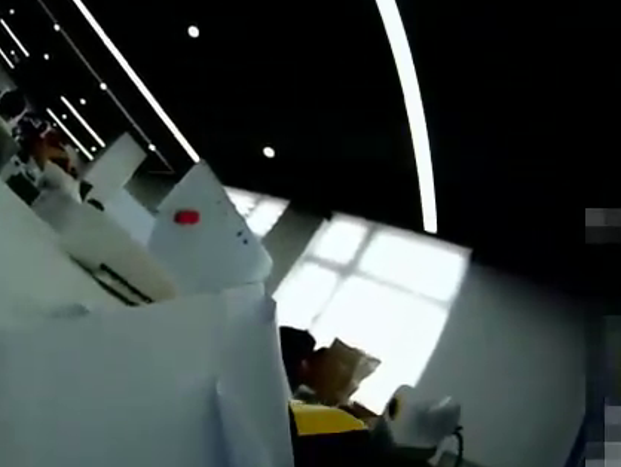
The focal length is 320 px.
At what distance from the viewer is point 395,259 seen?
3.190 metres

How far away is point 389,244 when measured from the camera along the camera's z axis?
10.949 ft

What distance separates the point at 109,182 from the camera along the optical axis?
5.043 meters

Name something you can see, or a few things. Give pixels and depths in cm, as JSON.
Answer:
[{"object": "person", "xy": [329, 371], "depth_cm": 170.5}]

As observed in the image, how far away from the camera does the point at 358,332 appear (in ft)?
9.223

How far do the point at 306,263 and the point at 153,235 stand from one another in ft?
8.171

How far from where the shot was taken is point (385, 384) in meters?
2.400

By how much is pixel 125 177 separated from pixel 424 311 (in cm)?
566.6

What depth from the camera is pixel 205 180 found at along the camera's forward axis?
1.321 m

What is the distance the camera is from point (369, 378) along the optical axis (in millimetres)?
2482

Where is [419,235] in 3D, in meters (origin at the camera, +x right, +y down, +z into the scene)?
(1.195, 0.011, 3.282)

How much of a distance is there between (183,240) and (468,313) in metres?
2.484

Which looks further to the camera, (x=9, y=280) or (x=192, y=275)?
(x=192, y=275)

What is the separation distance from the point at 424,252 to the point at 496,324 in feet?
3.572

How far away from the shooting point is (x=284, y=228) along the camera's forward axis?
4.053m

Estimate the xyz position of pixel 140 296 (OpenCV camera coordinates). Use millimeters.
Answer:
(-526, 192, 856)

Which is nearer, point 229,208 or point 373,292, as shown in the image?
point 229,208
